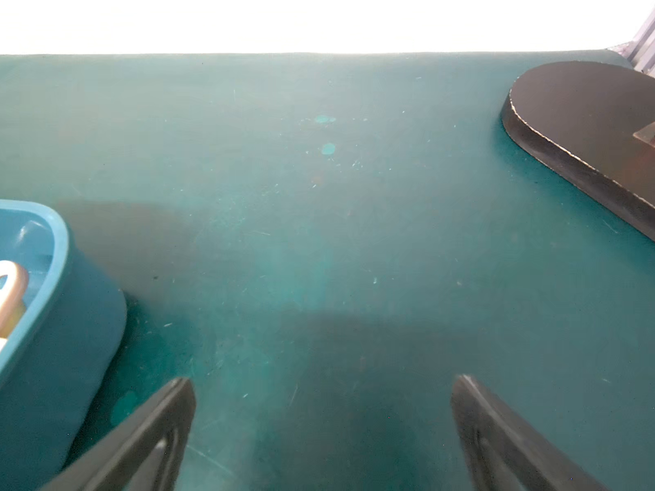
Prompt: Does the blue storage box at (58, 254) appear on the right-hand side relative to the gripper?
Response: nope

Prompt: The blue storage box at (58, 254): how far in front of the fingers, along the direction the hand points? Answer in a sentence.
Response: The approach depth from the fingertips to the blue storage box at (58, 254) is about 0.037 metres.

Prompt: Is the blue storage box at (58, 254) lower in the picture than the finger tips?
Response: Nope.

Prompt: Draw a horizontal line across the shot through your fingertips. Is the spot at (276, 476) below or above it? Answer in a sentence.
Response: In the shot, the spot at (276, 476) is below the fingertips.

